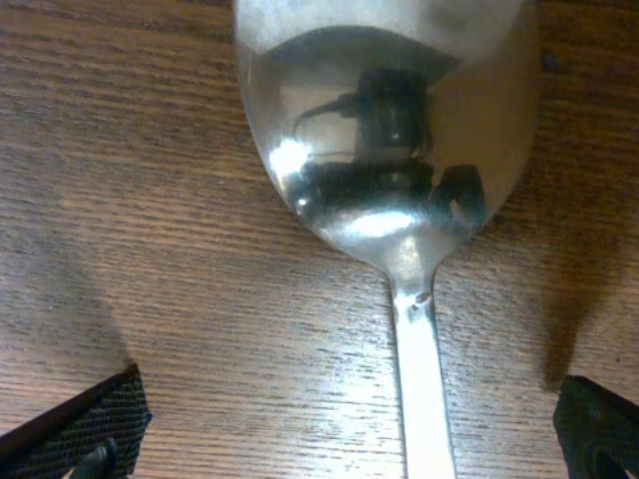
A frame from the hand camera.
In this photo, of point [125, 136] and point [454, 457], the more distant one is point [454, 457].
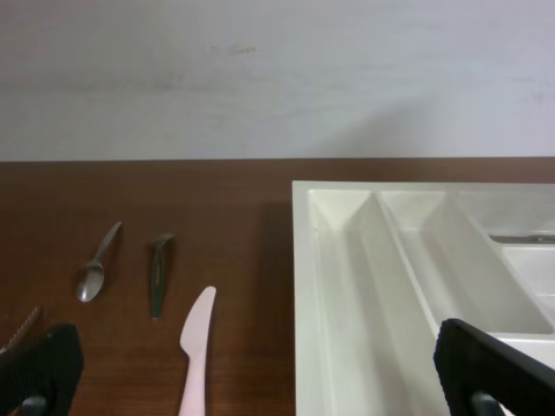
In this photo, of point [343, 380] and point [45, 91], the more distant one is point [45, 91].
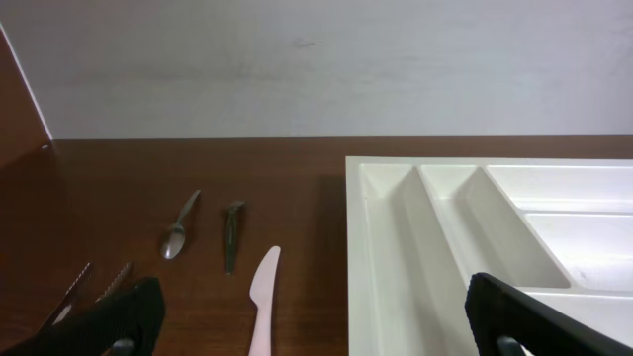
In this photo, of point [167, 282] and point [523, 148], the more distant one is point [523, 148].
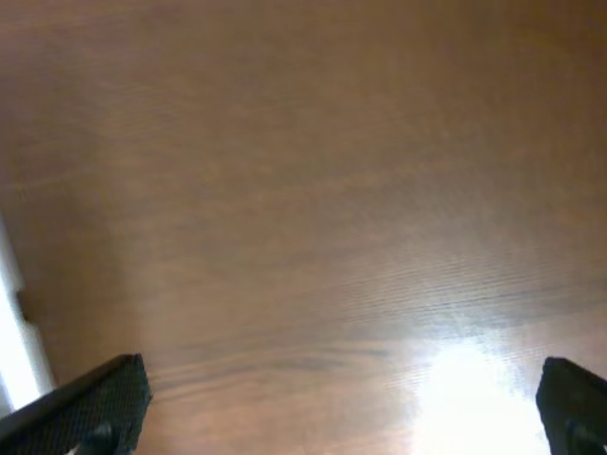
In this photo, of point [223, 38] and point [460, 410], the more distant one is point [460, 410].
